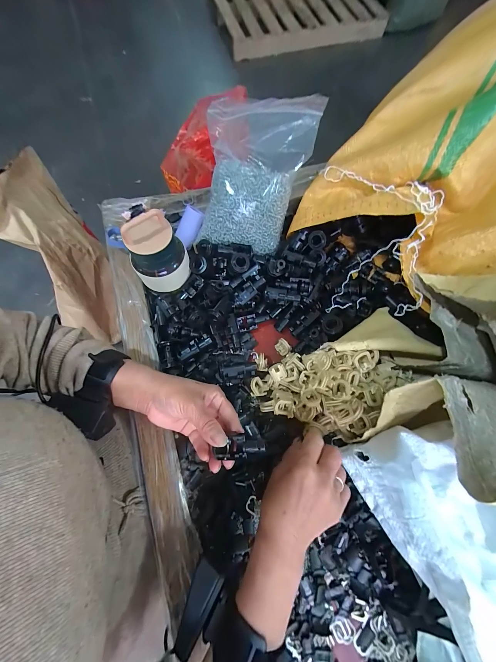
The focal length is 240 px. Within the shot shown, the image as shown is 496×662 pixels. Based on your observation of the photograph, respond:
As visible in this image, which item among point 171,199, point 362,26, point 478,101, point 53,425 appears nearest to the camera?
point 53,425

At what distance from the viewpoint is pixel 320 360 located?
1.037ft

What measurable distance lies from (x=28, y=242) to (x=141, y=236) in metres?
0.50

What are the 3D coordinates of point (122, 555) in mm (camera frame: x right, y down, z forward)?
(-134, 239, 254)

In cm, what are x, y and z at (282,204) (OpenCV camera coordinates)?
(5.0, -18.5, 34.6)

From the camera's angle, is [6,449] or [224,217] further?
[224,217]

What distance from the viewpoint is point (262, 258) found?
393 mm

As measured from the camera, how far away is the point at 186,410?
0.24m

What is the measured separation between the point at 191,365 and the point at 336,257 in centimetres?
27.8

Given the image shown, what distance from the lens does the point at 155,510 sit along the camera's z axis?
11.34 inches

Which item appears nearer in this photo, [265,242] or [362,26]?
[265,242]

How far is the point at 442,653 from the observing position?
0.25m

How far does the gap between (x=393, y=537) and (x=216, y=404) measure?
23.0 centimetres

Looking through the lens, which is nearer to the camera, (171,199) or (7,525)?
(7,525)

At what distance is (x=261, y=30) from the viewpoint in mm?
1627

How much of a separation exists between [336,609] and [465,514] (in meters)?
0.18

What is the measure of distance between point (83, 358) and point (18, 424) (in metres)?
0.10

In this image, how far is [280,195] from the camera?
0.34 metres

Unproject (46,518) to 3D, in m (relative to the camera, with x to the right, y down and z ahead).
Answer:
(-0.132, 0.123, 0.156)

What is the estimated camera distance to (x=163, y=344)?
33.6cm

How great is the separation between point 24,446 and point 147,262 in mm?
220

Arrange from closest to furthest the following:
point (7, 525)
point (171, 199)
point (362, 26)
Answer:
point (7, 525) < point (171, 199) < point (362, 26)

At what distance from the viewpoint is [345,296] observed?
35.8 cm
